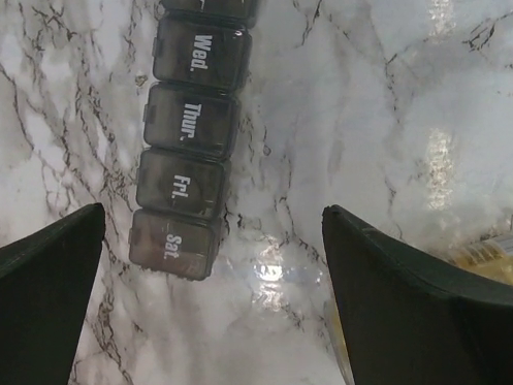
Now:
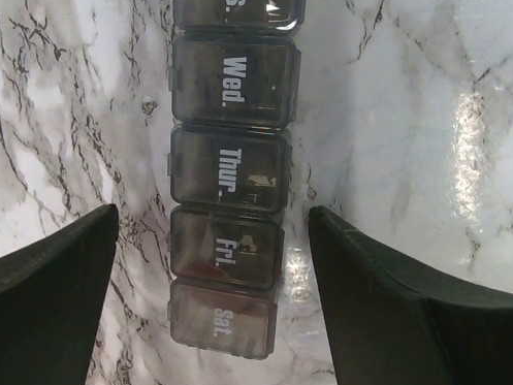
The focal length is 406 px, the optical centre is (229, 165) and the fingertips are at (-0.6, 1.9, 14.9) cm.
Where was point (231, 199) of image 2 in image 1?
[189, 143]
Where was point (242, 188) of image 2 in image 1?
[199, 135]
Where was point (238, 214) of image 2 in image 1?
[194, 156]
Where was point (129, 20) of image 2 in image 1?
[129, 11]
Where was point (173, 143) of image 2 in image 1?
[150, 97]
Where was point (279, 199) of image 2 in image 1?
[226, 146]
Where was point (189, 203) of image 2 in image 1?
[157, 146]
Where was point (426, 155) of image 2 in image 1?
[353, 119]
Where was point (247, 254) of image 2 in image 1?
[197, 189]
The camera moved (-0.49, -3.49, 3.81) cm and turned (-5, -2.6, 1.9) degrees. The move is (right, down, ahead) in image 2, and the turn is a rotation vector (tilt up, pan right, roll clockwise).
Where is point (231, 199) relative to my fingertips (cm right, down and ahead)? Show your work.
Same point in image 1: (189, 143)
Lens distortion: small
With the camera's turn undone = (189, 143) rotated by (5, 2.6, -1.9) degrees = (206, 108)
Shift in y = 108 − 199 = -91 px
Pixels from centre = 108 − 165 = -57 px
Depth = (focal length × move down − pixels from centre × move ahead) / shift = (406 × (-3.49) − (-57) × 3.81) / (-91) = (-1416.94 − (-217.17)) / (-91) = -1199.77 / (-91) = 13.2 cm
Right of the camera = (x − centre x) × depth / focal length = (231 − 229) × 13.2 / 406 = 0.1 cm
Down from the camera = (y − centre y) × depth / focal length = (199 − 165) × 13.2 / 406 = 1.1 cm
Offset = (right, down, depth) − fingertips = (0.1, 1.1, 13.2) − (-0.6, 1.9, 14.9) = (0.7, -0.8, -1.7) cm
Would closing now pinch that exact spot? no
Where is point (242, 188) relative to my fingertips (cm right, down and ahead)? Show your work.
Same point in image 1: (199, 135)
Lens distortion: small
With the camera's turn undone = (199, 135) rotated by (5, 2.6, -1.9) degrees = (216, 100)
Shift in y = 100 − 188 = -88 px
Pixels from centre = 100 − 165 = -65 px
Depth = (focal length × move down − pixels from centre × move ahead) / shift = (406 × (-3.49) − (-65) × 3.81) / (-88) = (-1416.94 − (-247.65)) / (-88) = -1169.29 / (-88) = 13.3 cm
Right of the camera = (x − centre x) × depth / focal length = (242 − 229) × 13.3 / 406 = 0.4 cm
Down from the camera = (y − centre y) × depth / focal length = (188 − 165) × 13.3 / 406 = 0.8 cm
Offset = (right, down, depth) − fingertips = (0.4, 0.8, 13.3) − (-0.6, 1.9, 14.9) = (1.0, -1.1, -1.6) cm
Would closing now pinch that exact spot? no
